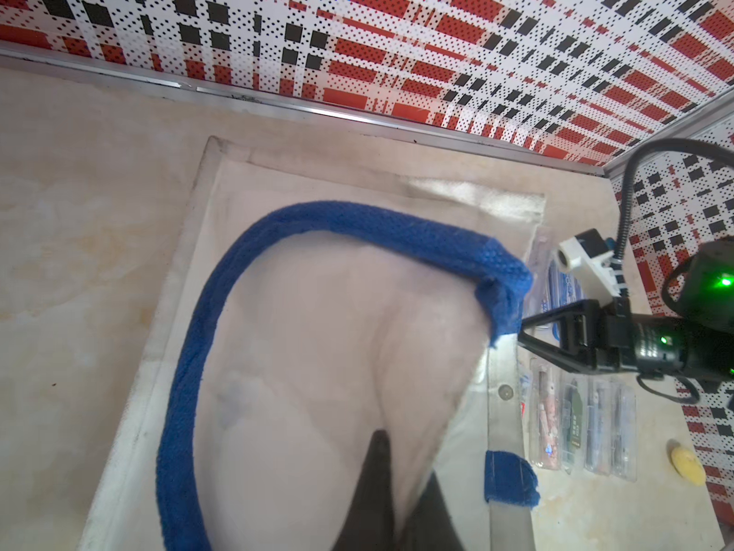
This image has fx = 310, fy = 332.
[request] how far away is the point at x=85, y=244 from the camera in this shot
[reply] 31.6 cm
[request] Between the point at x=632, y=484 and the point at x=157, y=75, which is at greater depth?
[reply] The point at x=632, y=484
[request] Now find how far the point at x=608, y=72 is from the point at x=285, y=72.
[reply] 51.4 cm
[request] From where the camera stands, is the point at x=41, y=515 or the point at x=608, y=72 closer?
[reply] The point at x=41, y=515
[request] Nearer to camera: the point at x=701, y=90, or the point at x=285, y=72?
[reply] The point at x=285, y=72
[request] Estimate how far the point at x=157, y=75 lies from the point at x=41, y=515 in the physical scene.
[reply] 42.4 cm
